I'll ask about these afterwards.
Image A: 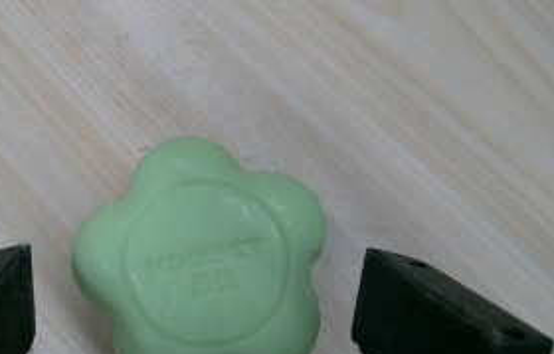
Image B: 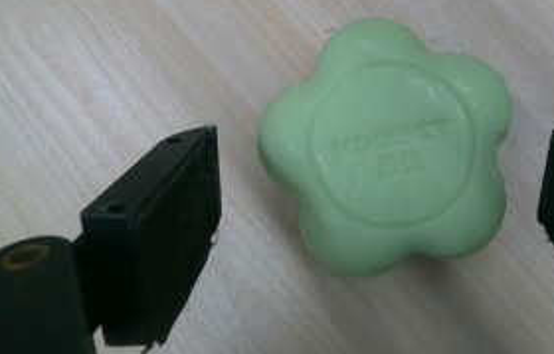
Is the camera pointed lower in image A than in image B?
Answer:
no
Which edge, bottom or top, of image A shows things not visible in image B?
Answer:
top
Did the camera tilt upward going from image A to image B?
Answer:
no
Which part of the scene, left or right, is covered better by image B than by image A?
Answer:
left
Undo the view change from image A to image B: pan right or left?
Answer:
right
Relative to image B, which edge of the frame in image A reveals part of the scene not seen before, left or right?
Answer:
right
